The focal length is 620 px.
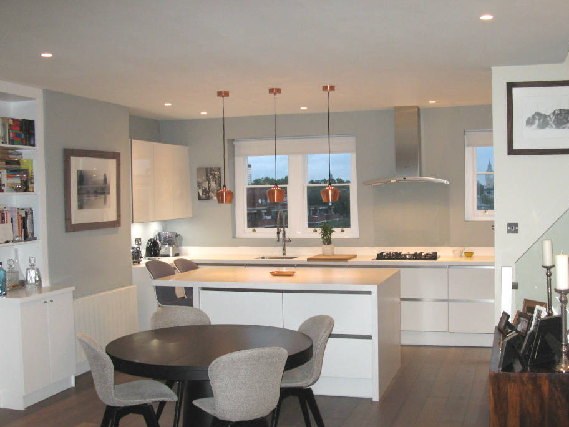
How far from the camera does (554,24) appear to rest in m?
3.79

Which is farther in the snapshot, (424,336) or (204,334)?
(424,336)

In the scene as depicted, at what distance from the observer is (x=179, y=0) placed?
3.24 meters

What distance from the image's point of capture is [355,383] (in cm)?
498

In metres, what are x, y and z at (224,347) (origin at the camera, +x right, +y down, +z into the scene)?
(-0.36, 0.80, 3.71)

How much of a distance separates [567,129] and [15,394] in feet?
16.0

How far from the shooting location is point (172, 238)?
26.4 ft

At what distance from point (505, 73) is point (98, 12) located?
324cm

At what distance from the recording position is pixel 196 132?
26.6 ft

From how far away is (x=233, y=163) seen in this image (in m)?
8.17

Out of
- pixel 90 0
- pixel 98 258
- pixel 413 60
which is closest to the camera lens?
pixel 90 0

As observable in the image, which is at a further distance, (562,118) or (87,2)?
(562,118)

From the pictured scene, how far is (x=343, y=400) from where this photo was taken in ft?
16.2

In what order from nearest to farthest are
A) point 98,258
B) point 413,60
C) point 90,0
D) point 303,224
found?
point 90,0, point 413,60, point 98,258, point 303,224

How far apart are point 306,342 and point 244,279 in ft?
5.16

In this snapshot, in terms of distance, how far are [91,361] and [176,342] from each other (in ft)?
1.78

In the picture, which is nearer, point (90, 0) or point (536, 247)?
point (90, 0)

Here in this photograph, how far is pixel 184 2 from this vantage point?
327 cm

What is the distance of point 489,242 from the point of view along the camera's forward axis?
712 cm

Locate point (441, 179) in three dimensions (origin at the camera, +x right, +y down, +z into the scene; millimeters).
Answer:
(1798, -389, 7091)

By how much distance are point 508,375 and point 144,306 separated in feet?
16.0

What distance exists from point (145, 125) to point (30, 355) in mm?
3648

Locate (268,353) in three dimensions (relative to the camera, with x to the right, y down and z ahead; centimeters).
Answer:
(-8, 72, 320)
